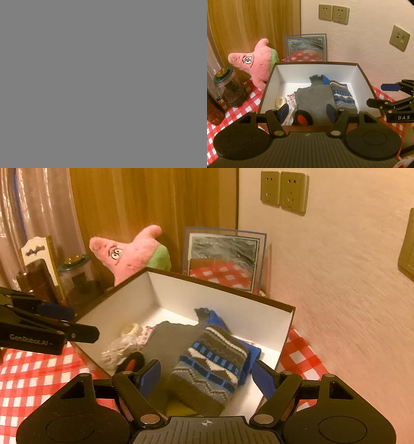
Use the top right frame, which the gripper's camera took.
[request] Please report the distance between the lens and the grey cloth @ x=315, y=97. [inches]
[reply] 12.8 inches.
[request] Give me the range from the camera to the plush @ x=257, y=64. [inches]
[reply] 13.9 inches.
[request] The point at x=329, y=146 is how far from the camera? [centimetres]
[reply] 4.8 centimetres.
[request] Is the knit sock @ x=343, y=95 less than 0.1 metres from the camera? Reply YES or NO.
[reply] NO.
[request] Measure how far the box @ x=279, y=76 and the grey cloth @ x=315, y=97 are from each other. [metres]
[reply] 0.184 metres.
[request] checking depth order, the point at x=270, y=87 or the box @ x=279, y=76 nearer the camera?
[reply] The point at x=270, y=87.
